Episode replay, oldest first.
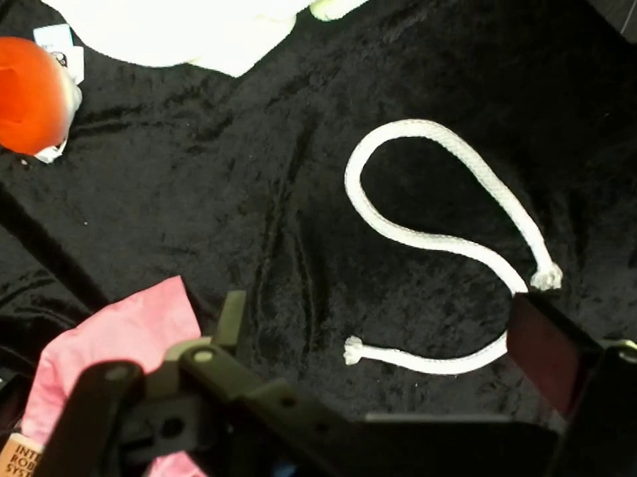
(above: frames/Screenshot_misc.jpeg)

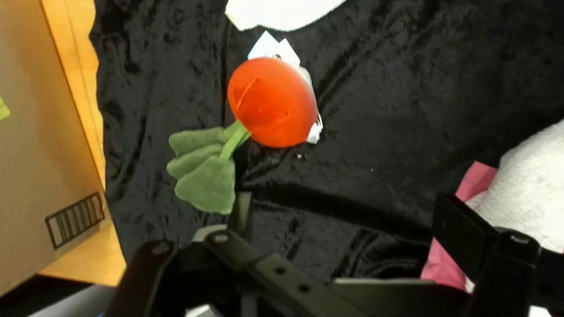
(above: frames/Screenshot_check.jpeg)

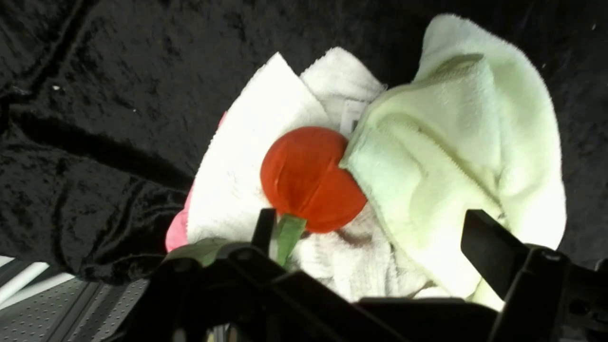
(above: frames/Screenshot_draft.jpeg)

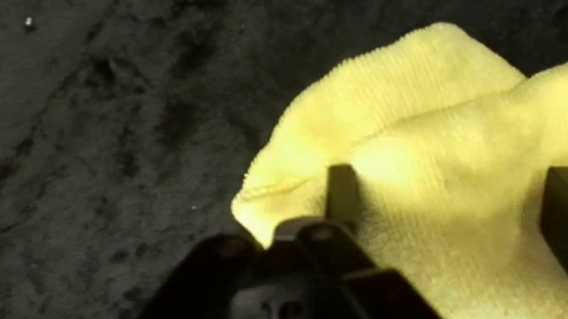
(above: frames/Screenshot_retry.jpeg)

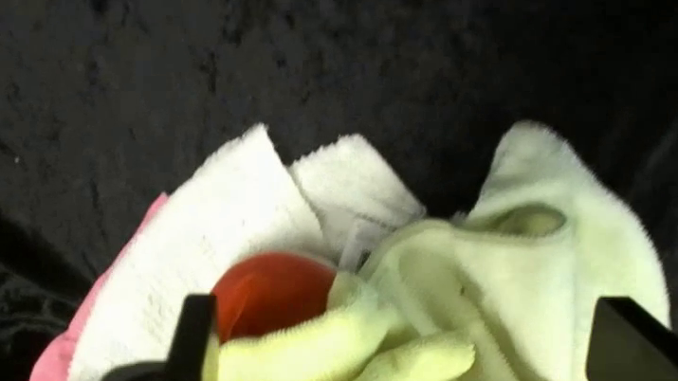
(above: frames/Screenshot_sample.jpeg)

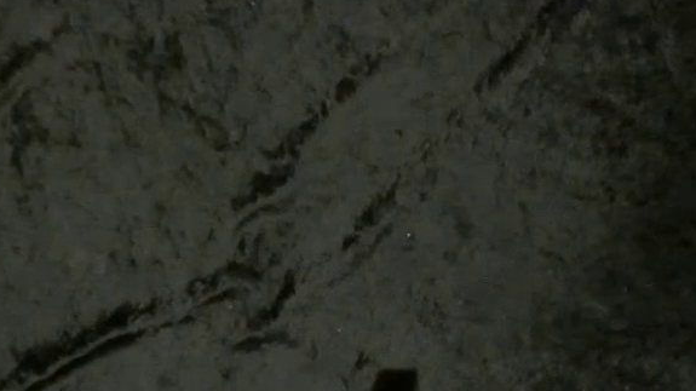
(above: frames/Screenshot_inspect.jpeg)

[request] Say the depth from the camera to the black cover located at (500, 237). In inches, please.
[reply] 18
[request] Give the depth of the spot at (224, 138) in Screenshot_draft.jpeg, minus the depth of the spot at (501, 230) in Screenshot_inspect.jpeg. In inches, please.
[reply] -6
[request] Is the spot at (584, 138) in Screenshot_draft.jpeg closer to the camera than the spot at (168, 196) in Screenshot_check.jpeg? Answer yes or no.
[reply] Yes.
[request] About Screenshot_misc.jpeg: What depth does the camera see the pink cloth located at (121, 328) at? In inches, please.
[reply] 17
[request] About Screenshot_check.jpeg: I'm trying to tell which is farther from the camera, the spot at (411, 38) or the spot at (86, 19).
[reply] spot at (86, 19)
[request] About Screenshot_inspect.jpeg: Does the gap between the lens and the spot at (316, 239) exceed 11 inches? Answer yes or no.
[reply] Yes.
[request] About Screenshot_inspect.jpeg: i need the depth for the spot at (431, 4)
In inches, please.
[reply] 18
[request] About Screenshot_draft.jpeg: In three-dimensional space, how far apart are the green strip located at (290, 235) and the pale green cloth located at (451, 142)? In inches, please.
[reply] 5
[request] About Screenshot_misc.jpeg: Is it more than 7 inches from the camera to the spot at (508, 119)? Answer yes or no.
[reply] Yes.
